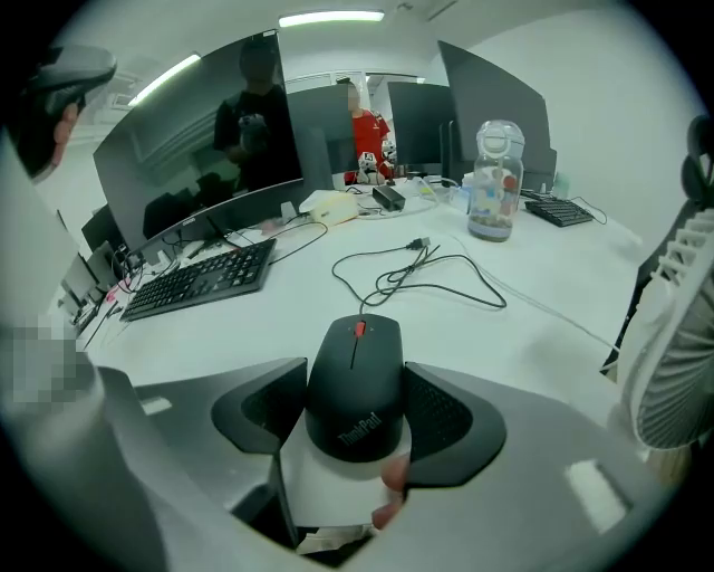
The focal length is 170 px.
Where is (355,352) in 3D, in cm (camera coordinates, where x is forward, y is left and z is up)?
(10.1, 0.1, -4.5)

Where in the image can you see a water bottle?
[498,184]

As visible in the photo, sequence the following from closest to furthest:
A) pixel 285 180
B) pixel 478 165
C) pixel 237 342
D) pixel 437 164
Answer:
pixel 237 342 < pixel 478 165 < pixel 285 180 < pixel 437 164

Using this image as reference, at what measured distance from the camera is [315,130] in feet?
1.184

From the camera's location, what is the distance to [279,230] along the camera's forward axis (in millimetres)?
396

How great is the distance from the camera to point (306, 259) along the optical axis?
25.9cm

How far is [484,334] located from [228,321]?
10.40 inches

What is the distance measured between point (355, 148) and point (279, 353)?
2.332 ft

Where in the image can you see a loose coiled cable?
(431, 267)

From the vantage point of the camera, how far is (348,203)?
1.212 feet

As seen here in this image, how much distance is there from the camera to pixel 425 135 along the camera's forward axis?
1.758ft

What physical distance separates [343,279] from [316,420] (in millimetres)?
147

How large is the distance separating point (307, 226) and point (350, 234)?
139mm

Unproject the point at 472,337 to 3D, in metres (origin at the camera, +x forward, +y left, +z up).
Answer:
(0.117, -0.093, -0.046)

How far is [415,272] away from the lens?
0.196 meters

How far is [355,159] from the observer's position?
1.875 ft

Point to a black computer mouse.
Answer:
[357, 387]

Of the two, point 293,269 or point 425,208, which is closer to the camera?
point 293,269

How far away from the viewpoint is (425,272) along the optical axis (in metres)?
0.193

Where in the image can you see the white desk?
(580, 278)

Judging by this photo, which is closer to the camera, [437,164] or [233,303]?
[233,303]
